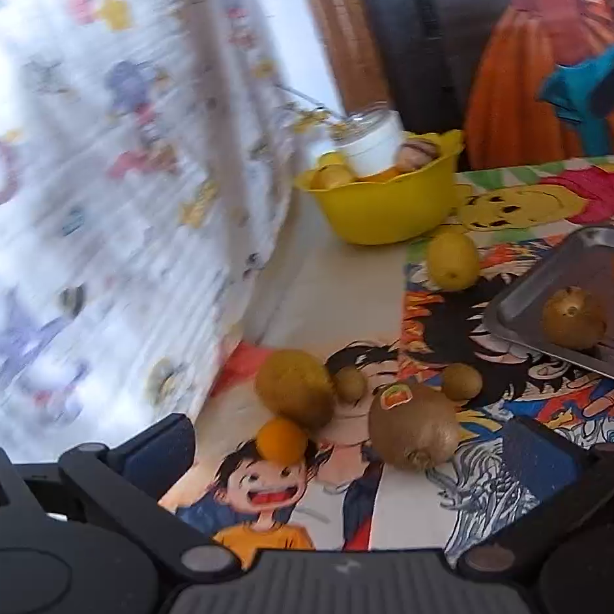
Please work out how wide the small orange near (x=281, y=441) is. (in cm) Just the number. 3.5
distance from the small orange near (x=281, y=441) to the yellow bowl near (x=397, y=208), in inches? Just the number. 12.2
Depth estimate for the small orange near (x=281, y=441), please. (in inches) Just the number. 12.4
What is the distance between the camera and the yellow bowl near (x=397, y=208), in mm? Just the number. 533
